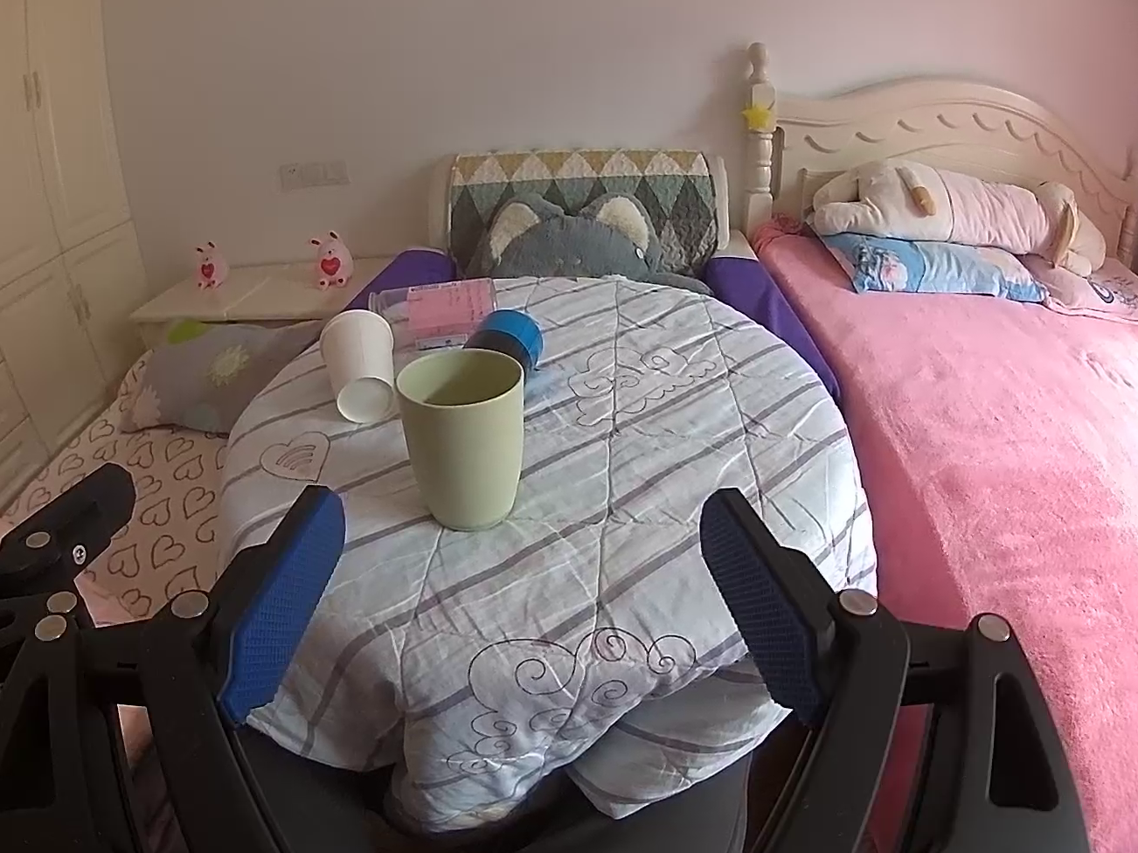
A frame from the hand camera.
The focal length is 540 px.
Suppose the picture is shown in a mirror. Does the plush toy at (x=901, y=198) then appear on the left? Yes
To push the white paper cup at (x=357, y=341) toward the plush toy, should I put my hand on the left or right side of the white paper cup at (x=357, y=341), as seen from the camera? Left
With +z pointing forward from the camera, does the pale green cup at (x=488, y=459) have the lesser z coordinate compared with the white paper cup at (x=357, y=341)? Yes
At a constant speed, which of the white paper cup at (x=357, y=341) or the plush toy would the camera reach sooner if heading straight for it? The white paper cup
